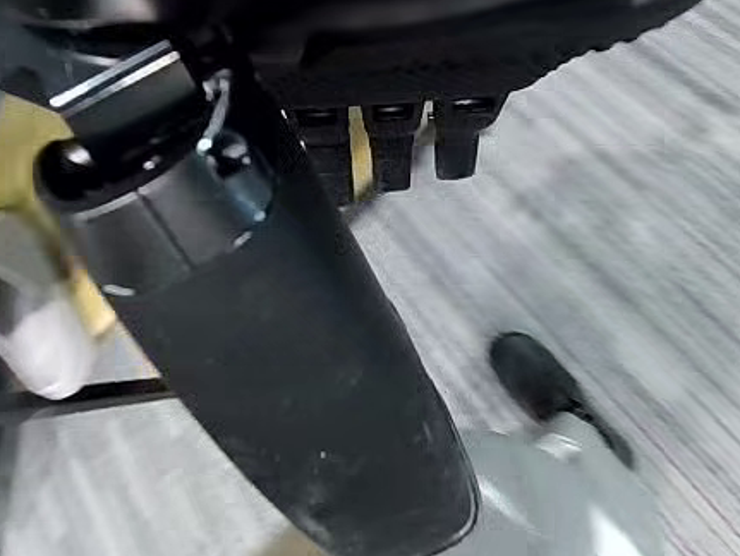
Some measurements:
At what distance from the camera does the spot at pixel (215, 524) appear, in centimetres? 80.0 centimetres
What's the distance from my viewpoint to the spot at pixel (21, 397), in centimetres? 53.2 centimetres
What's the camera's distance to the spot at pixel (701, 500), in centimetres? 57.2 centimetres
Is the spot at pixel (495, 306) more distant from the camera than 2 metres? nope
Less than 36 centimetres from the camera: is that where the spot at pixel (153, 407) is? nope
